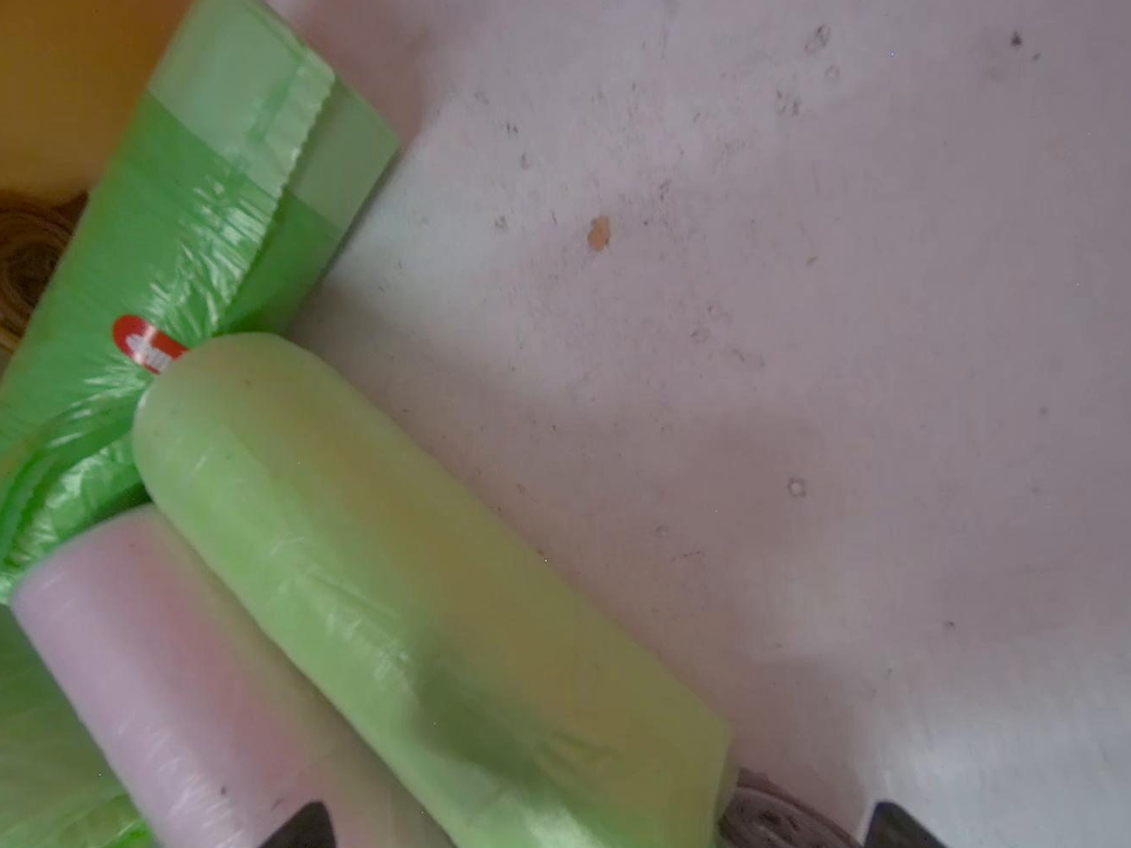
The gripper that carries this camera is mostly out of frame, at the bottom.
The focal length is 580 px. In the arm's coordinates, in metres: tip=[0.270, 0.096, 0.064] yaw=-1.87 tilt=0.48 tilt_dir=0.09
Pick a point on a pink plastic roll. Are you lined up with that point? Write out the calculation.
Pink plastic roll: pixel (223, 738)
Where the gripper would land: (615, 797)
Error right in the image ≈ -0.088 m
Error up in the image ≈ 0.002 m
Image right, in the arm's axes = (cos(yaw), sin(yaw)) = (cos(-1.87), sin(-1.87)) = (-0.295, -0.956)
Image up, in the arm's axes = (-sin(yaw), cos(yaw)) = (0.956, -0.295)
Move = error right * image right + error up * image up = -0.088 * (-0.295, -0.956) + 0.002 * (0.956, -0.295) = (0.028, 0.084) m
New position = tip + move = (0.270, 0.096) + (0.028, 0.084) = (0.298, 0.180) m
Distance to move = sqrt(0.028^2 + 0.084^2) = 0.089 m
Lined up (within 0.02 m)? 0.089 >= 0.02, so no
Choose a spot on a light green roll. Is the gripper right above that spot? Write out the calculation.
Light green roll: pixel (537, 728)
Where the gripper would land: (615, 797)
Error right in the image ≈ -0.015 m
Error up in the image ≈ 0.010 m
Image right, in the arm's axes = (cos(yaw), sin(yaw)) = (cos(-1.87), sin(-1.87)) = (-0.295, -0.956)
Image up, in the arm's axes = (-sin(yaw), cos(yaw)) = (0.956, -0.295)
Move = error right * image right + error up * image up = -0.015 * (-0.295, -0.956) + 0.010 * (0.956, -0.295) = (0.014, 0.011) m
New position = tip + move = (0.270, 0.096) + (0.014, 0.011) = (0.284, 0.107) m
Distance to move = sqrt(0.014^2 + 0.011^2) = 0.018 m
Lined up (within 0.02 m)? 0.018 < 0.02, so yes
